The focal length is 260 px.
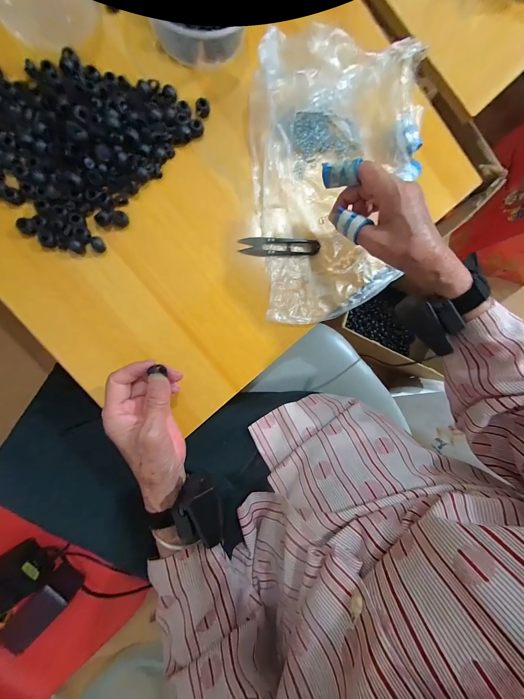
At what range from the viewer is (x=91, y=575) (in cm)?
48.7

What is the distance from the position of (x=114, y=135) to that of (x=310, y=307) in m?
0.295

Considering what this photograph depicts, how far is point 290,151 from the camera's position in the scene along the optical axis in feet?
0.989

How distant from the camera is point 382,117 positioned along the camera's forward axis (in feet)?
1.072

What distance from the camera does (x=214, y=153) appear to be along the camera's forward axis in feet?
1.064

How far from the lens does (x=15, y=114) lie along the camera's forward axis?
28.6cm

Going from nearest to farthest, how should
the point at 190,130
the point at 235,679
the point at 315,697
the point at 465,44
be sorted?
the point at 315,697, the point at 235,679, the point at 190,130, the point at 465,44

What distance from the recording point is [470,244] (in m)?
0.853

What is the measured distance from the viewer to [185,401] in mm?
321

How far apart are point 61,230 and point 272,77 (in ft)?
0.917

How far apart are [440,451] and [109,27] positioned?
788mm

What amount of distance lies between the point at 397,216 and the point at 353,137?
0.577ft

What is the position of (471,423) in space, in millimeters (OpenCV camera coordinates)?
(220, 78, 273)

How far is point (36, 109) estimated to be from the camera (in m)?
0.286

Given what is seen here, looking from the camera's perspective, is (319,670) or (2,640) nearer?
(319,670)

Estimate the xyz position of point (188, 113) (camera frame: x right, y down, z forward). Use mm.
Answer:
(-88, -282, 311)

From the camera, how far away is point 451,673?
12.8 centimetres

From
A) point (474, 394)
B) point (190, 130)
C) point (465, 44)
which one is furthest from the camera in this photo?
point (465, 44)

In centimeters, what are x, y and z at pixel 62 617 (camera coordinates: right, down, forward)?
(-38.4, 51.6, 50.2)

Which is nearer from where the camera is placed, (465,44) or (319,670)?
(319,670)

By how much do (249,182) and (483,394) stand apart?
36.4 centimetres

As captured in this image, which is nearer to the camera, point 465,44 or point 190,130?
point 190,130

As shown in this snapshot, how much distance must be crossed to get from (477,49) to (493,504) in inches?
24.69
